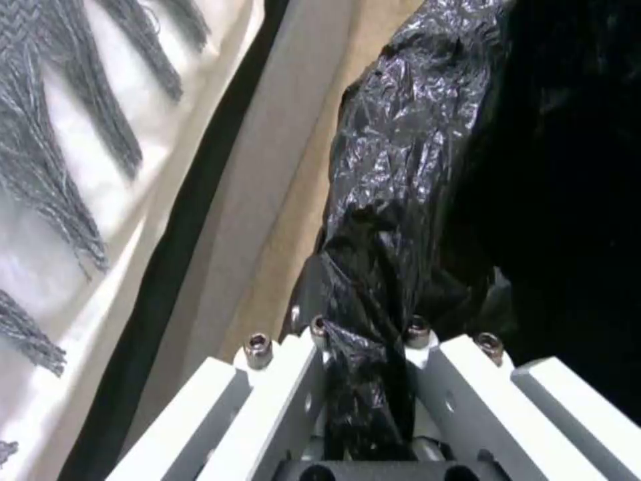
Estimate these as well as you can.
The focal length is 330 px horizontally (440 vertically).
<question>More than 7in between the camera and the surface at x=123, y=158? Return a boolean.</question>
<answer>True</answer>
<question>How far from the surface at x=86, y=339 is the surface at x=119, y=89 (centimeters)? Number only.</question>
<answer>14.8</answer>
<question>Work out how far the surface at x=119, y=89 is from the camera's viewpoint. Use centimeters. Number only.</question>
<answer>26.2</answer>
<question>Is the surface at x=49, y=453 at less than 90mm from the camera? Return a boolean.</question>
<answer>False</answer>
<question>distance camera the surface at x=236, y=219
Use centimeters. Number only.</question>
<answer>55.4</answer>
